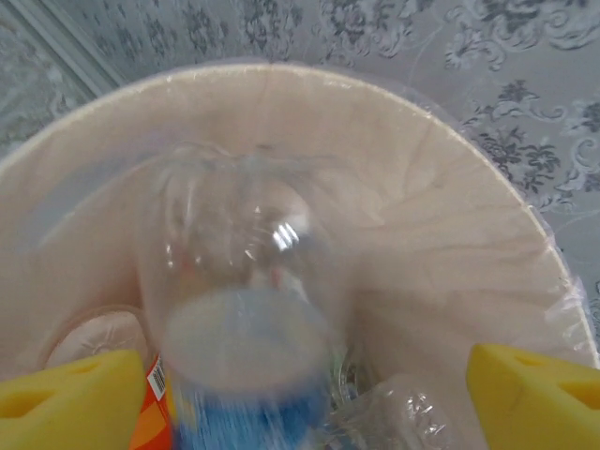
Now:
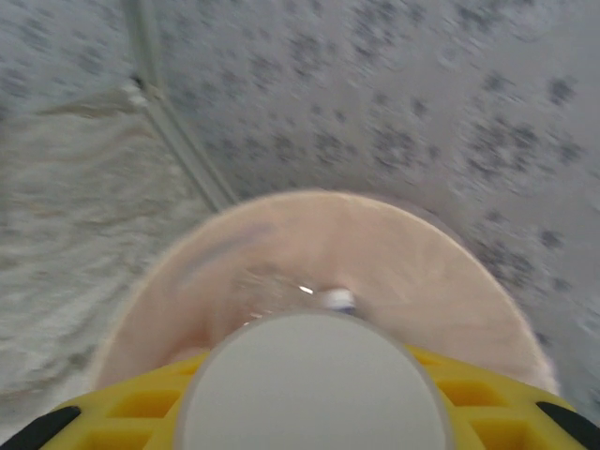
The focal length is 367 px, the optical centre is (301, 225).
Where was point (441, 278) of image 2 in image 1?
[430, 188]
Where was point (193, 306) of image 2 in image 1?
[84, 260]
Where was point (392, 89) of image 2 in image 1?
out of view
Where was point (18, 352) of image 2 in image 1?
out of view
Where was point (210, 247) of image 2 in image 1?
[81, 167]
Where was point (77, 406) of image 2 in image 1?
on the gripper
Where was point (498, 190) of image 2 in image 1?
[529, 47]
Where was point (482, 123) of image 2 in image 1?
out of view
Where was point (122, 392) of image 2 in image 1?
on the gripper
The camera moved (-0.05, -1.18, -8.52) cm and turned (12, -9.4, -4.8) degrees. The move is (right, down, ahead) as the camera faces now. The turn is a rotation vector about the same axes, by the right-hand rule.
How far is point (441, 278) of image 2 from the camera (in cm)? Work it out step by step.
Same point in image 1: (430, 188)
Lens distortion: small
Corrected for the turn = (430, 188) rotated by (-12, 9.4, 4.8) degrees = (503, 280)
Shift in x = 503 - 441 = 62 px
Pixels from centre = 503 - 301 = 202 px
Depth = (focal length × move right - pixels from centre × move ahead) / shift = (367 × (-0.05) - 202 × (-8.52)) / 62 = (-18.35 - (-1721.04)) / 62 = 1702.69 / 62 = 27.5 cm
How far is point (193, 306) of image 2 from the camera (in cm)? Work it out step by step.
Same point in image 1: (84, 260)
Lens distortion: small
Corrected for the turn = (84, 260) rotated by (-12, 9.4, 4.8) degrees = (148, 319)
Shift in x = 148 - 193 = -45 px
Pixels from centre = 148 - 301 = -153 px
Depth = (focal length × move right - pixels from centre × move ahead) / shift = (367 × (-0.05) - (-153) × (-8.52)) / (-45) = (-18.35 - 1303.56) / (-45) = -1321.91 / (-45) = 29.4 cm
